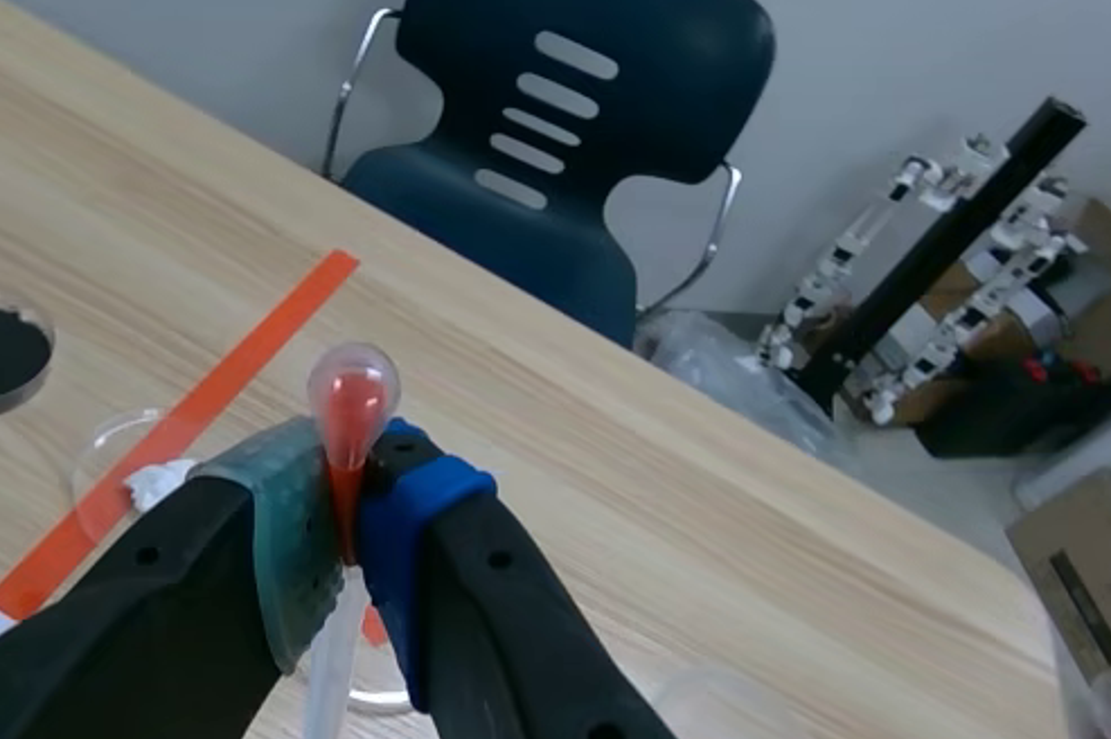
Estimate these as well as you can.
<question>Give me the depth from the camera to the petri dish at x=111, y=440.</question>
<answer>Roughly 17.1 inches from the viewpoint.</answer>
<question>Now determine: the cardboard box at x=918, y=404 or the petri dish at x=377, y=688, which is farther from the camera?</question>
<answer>The cardboard box is more distant.</answer>
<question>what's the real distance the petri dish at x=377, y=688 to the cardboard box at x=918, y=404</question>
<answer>Just about 80.4 inches.</answer>
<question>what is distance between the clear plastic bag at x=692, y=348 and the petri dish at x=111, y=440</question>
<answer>Around 58.3 inches.</answer>
